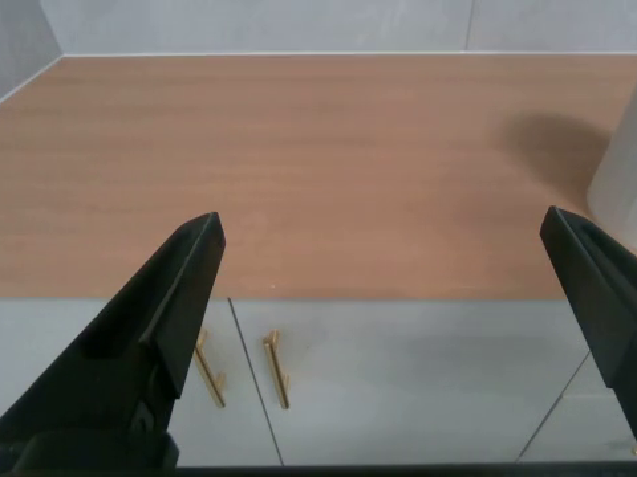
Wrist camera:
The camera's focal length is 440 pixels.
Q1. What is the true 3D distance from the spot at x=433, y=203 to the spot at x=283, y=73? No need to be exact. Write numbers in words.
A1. forty-one centimetres

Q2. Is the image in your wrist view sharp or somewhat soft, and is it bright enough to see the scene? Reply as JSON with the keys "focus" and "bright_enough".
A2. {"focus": "somewhat soft", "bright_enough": true}

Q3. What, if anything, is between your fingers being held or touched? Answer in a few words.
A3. Nothing is being held.

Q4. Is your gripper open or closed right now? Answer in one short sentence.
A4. The gripper is open, with its two dark fingers spread wide apart.

